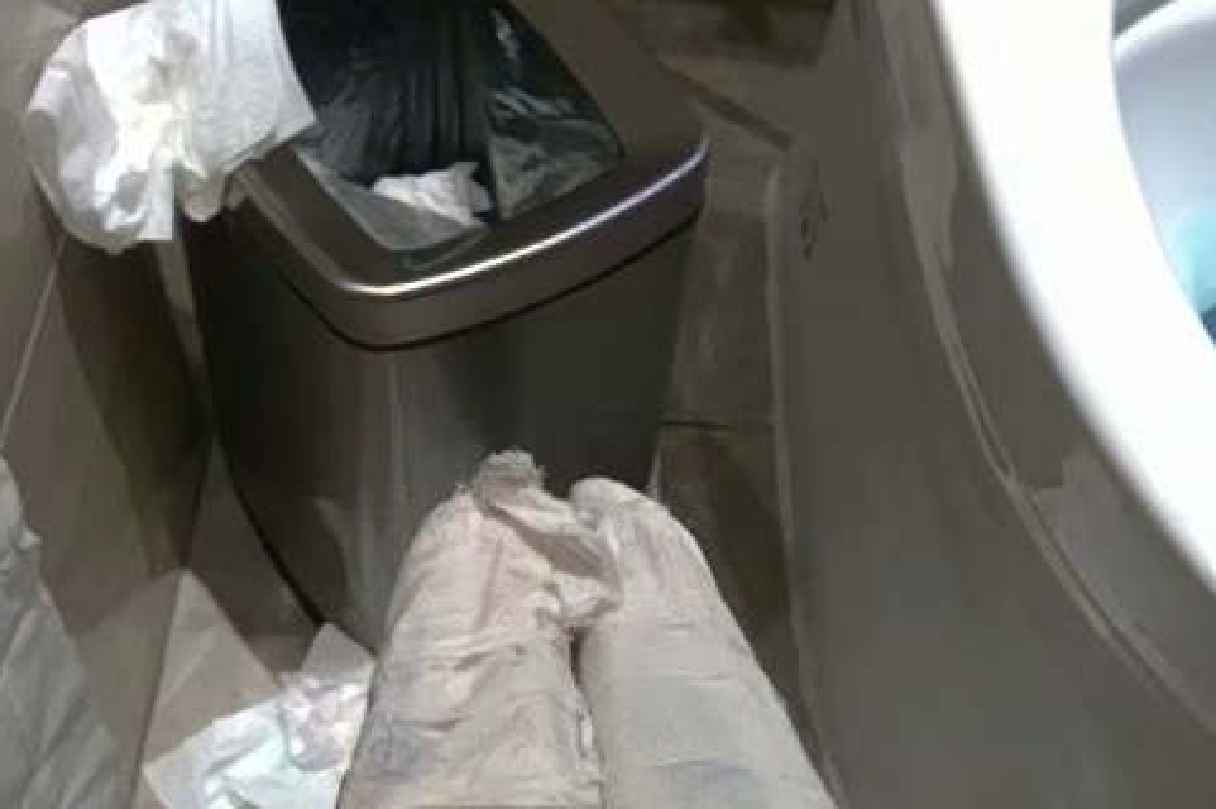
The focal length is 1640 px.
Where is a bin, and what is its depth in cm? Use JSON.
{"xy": [423, 342], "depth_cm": 64.6}
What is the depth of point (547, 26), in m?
0.719
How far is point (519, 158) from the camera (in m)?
0.761
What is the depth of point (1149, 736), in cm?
46.1
